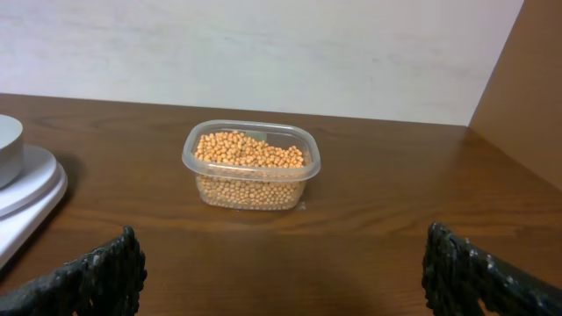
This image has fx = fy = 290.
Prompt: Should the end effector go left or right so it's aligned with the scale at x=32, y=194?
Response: left

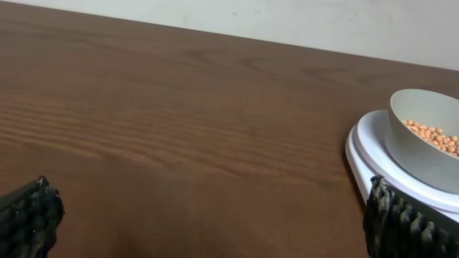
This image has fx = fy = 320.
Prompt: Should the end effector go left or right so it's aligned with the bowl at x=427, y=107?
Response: right

